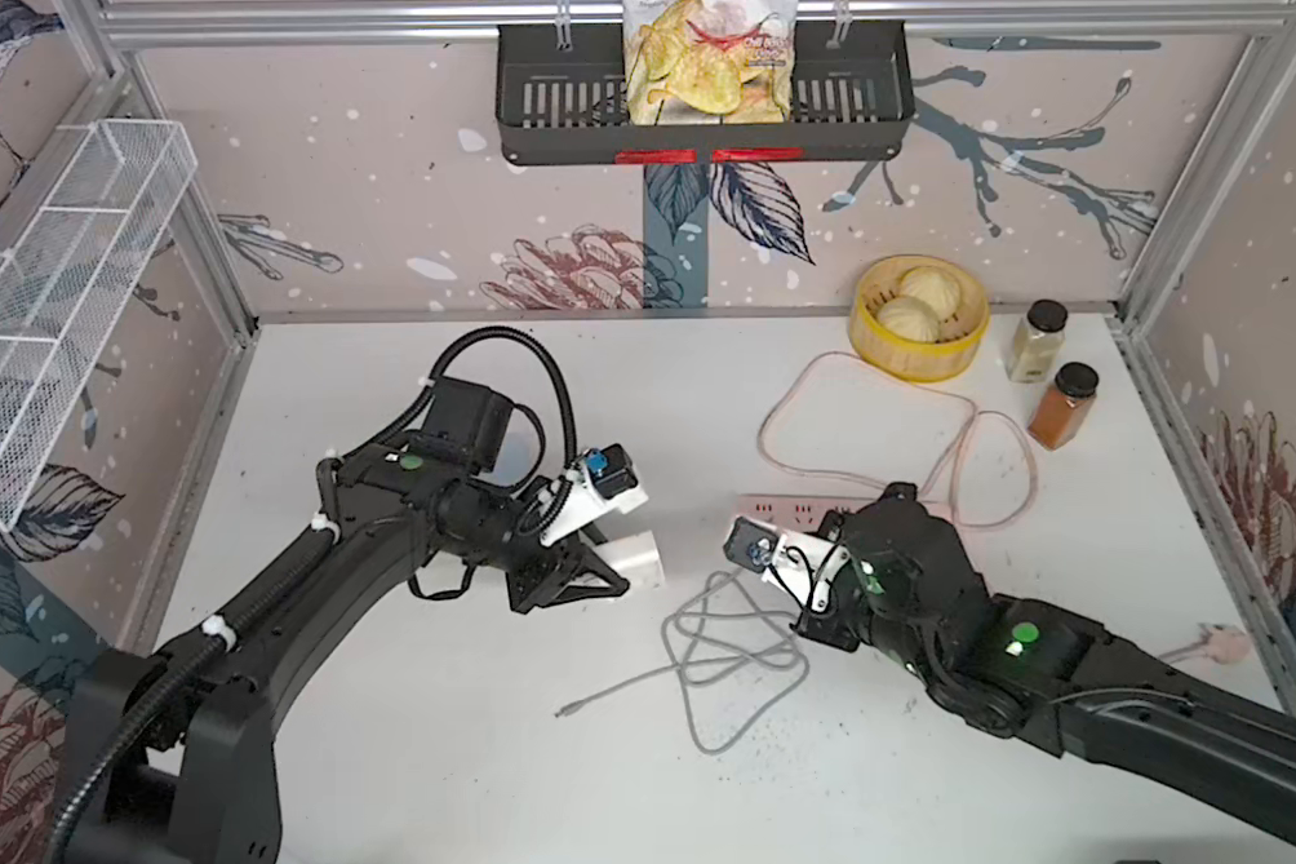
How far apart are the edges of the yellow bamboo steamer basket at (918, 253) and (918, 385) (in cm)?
18.0
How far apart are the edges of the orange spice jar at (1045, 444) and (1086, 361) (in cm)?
10.5
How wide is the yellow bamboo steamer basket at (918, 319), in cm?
17.9
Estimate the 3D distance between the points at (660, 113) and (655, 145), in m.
0.03
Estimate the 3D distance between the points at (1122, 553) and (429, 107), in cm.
90.6
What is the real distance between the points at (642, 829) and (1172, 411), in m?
0.84
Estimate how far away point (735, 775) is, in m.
0.86
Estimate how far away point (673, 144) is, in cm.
90.0
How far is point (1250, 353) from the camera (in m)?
1.09
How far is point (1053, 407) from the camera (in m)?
1.04
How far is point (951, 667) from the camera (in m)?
0.59
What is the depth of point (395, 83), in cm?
105.1
